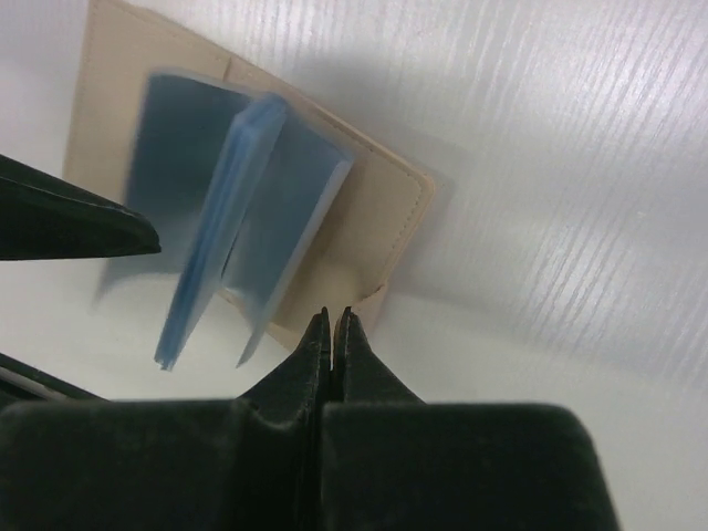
How far does the surface at (688,120) lie from the point of view of this shot, in cm? Round it. Number only. 14
Estimate the camera's range to the surface at (86,97). Report lengths in cm. Round it. Number only. 20
what is distance of the surface at (240,370) to the camera
Report lengths in cm. Round it. Number only. 23
Kindly provide the distance between the surface at (282,49) and the surface at (148,273). Report lengths in cm. Round it. Number only. 13
What's the depth of the surface at (148,273) in this frame, in cm? Round it. Number only. 23
Estimate depth: the surface at (158,97). Report lengths in cm. Round it. Number only. 19
If you stretched a string from the surface at (560,257) straight to the surface at (240,370), how long would it be, in cm? Round it. Number only. 16
